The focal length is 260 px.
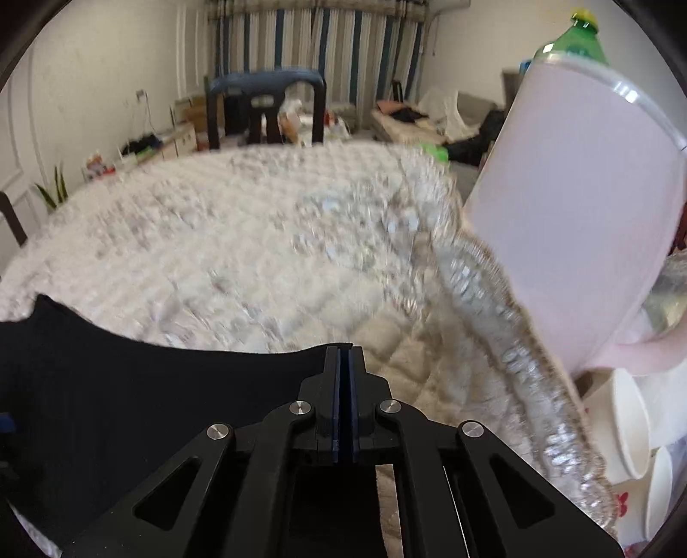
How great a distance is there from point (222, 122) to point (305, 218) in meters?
3.416

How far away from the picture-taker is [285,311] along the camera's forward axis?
0.624 ft

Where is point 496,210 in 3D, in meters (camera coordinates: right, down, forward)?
(0.096, -0.048, 0.139)

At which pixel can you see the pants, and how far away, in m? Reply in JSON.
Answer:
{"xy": [172, 386], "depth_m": 0.135}

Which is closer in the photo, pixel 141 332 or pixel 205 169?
pixel 141 332

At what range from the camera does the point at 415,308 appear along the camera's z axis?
0.648ft

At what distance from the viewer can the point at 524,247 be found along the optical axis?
127mm

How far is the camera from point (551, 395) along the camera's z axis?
0.090 metres

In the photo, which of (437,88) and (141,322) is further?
(437,88)

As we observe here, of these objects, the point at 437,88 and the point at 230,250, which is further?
the point at 437,88

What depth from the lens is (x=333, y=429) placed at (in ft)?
0.230

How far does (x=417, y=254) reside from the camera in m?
0.235

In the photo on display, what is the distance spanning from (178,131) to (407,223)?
276.0 cm

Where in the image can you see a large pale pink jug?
(580, 215)

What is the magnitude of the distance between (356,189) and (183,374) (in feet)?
0.892

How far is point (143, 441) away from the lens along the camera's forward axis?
0.105 meters

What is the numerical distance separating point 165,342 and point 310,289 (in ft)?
0.395

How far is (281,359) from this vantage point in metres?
0.157

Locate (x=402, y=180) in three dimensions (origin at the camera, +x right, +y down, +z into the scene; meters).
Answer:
(0.077, -0.133, 0.301)
